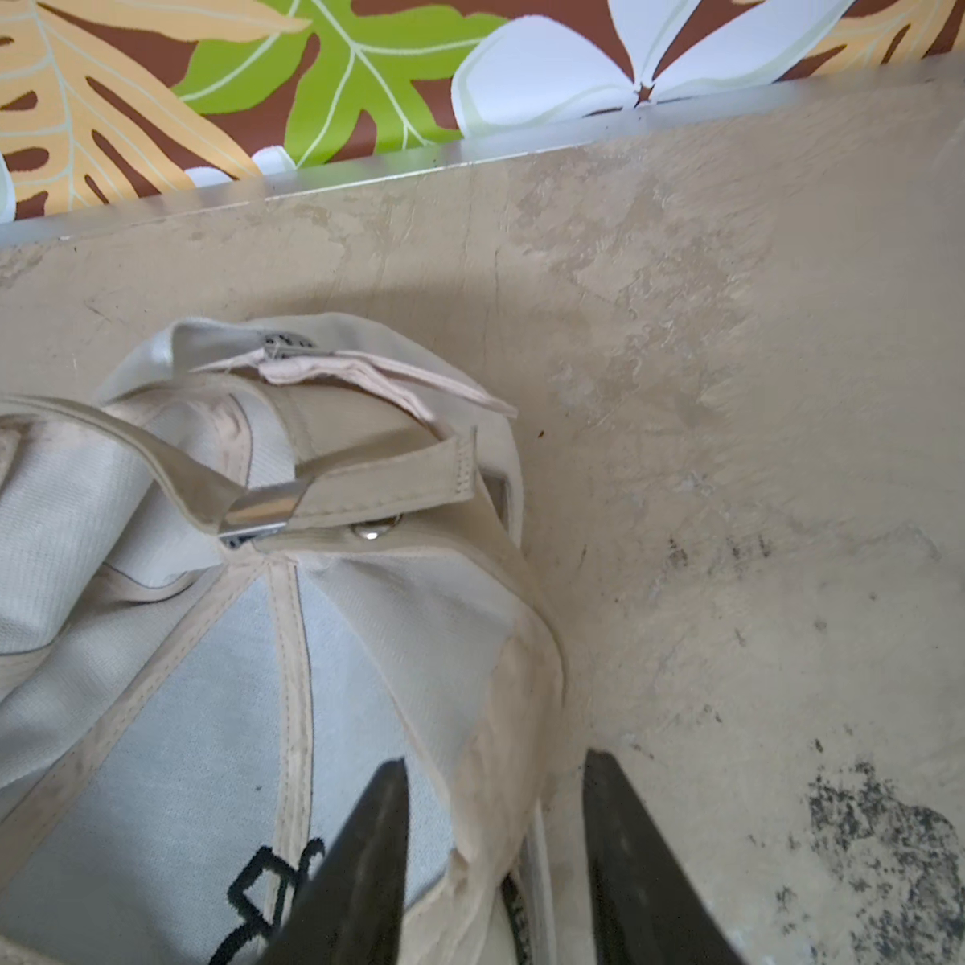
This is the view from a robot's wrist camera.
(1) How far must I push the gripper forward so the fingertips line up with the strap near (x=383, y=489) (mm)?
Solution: 48
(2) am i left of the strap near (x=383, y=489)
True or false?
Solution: False
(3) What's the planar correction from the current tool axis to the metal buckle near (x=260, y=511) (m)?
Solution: 0.058 to the left, 0.022 up
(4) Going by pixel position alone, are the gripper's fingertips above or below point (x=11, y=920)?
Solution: Above
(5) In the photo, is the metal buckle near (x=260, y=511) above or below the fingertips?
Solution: Above
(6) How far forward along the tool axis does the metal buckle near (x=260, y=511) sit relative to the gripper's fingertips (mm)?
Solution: 53
